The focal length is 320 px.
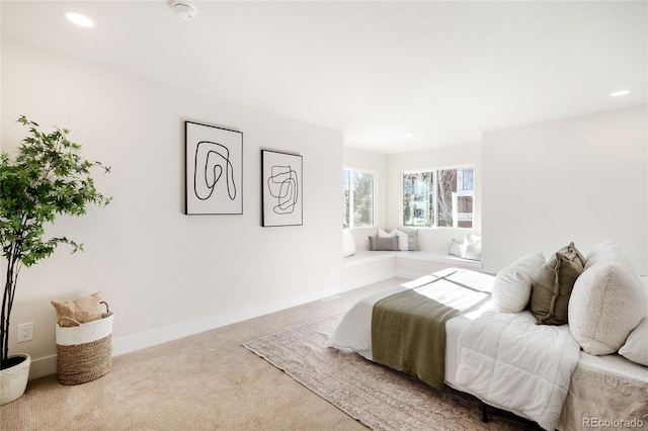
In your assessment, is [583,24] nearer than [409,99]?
Yes

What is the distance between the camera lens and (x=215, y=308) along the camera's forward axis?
10.7 feet

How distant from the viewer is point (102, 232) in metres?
2.56

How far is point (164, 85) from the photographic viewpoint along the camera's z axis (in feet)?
9.49

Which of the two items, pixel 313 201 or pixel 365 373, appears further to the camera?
pixel 313 201

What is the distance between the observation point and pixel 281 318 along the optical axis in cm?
355

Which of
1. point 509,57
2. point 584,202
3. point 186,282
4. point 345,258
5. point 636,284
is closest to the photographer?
point 636,284

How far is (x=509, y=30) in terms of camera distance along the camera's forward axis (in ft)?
6.74

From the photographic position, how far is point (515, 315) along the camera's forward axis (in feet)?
6.78

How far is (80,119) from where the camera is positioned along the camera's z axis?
246 centimetres

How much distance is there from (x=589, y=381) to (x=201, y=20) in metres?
2.88

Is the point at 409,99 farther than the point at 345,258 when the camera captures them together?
No

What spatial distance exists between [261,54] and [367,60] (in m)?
0.81

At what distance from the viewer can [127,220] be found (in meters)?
2.69

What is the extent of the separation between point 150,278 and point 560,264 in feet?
10.4

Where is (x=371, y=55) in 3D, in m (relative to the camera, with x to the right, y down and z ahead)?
(0.35, -1.21, 2.37)

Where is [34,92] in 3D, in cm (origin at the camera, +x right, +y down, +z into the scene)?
(-209, -89, 227)

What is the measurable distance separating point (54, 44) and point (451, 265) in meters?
5.17

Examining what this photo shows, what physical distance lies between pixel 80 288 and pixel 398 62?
3.06 metres

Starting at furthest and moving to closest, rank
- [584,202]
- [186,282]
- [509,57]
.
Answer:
[584,202]
[186,282]
[509,57]

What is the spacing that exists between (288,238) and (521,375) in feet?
9.12

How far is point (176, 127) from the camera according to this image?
9.76ft

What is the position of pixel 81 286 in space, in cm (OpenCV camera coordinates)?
(-190, 56, 247)
